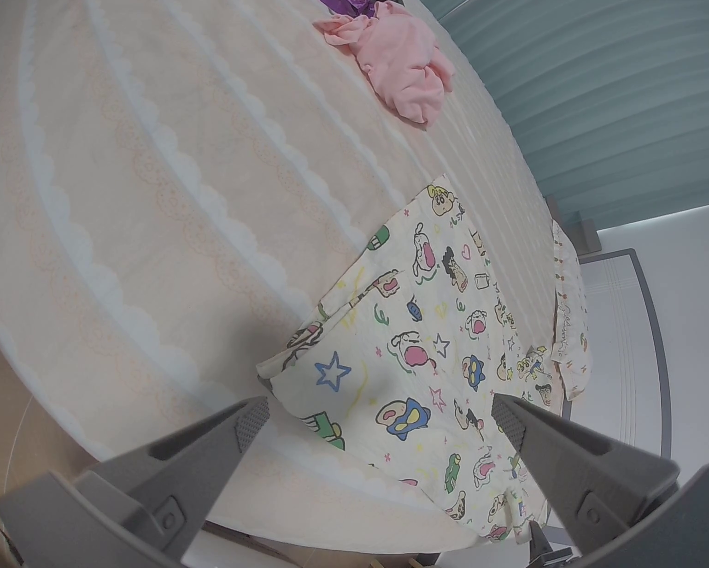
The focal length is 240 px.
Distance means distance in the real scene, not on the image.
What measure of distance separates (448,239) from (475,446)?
258 mm

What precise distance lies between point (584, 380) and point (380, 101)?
111.8cm

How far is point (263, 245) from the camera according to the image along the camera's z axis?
15.1 cm

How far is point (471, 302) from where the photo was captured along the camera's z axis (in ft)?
0.98

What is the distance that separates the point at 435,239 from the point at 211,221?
8.78 inches

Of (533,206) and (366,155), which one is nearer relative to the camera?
(366,155)

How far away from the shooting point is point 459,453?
215 millimetres

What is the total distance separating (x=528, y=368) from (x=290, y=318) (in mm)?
461

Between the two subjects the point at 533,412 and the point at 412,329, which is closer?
the point at 533,412

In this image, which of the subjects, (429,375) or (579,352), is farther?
(579,352)

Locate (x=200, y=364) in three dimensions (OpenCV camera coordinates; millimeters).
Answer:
(-86, 44, 117)

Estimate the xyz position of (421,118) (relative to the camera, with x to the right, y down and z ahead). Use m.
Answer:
(0.087, -0.228, 0.279)

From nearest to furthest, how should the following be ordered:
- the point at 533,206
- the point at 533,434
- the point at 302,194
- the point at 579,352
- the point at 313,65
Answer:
the point at 533,434
the point at 302,194
the point at 313,65
the point at 579,352
the point at 533,206

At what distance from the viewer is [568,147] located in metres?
0.94

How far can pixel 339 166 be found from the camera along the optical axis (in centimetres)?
20.1

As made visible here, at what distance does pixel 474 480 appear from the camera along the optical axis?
22.7cm

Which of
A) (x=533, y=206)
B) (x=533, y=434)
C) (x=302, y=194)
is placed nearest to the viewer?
(x=533, y=434)

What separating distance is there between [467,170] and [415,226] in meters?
0.24

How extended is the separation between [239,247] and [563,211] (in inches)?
76.97

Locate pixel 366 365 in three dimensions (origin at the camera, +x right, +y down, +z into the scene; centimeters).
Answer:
(0.7, 5.7, 16.2)

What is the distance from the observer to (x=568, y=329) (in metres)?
0.59

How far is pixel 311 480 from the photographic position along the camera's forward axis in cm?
13.6

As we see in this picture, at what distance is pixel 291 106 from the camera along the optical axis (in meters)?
0.18
